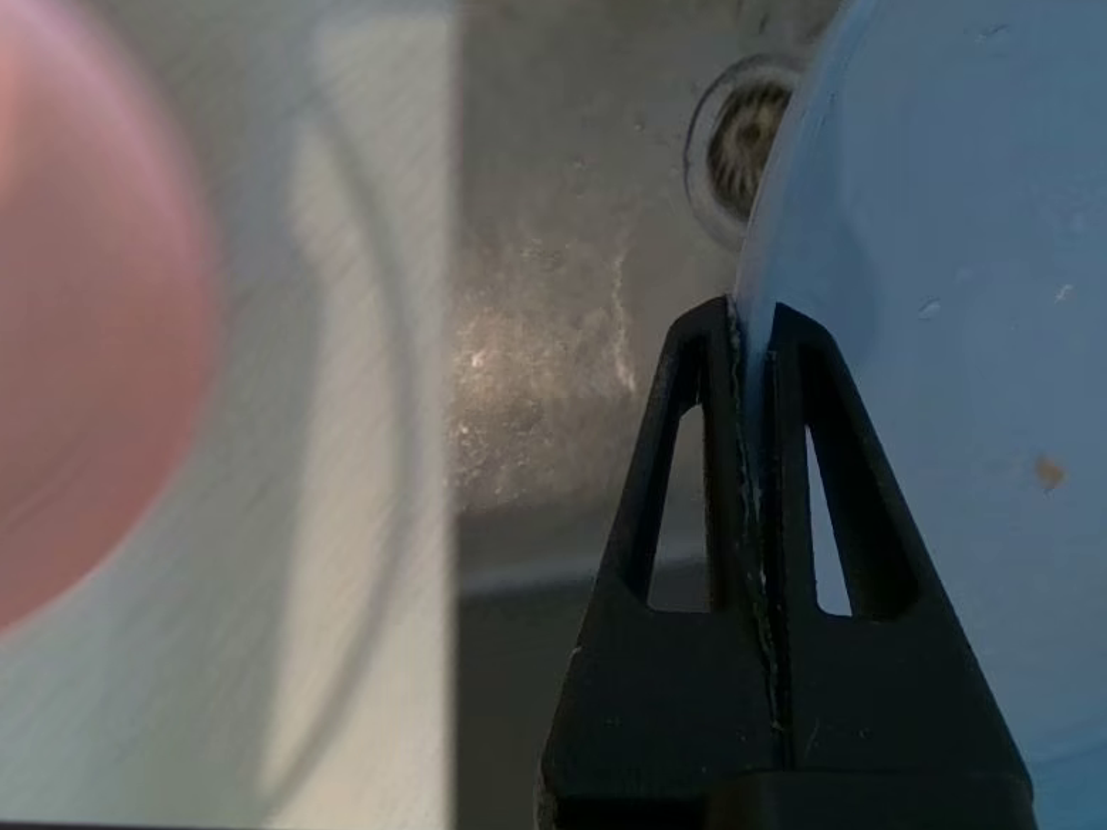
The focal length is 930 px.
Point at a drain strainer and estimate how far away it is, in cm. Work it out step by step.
Location: (742, 105)
Edge pixels: (702, 223), (759, 56)
Size in pixels = √((759 - 702)² + (223 - 56)²) = 176 px
Actual size ≈ 10.8 cm
Distance from the camera = focal length · actual size / size in pixels = 930 · 10.8 / 176 = 57.1 cm
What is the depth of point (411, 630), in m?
0.32
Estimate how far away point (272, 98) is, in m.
0.26
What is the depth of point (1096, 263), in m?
0.18
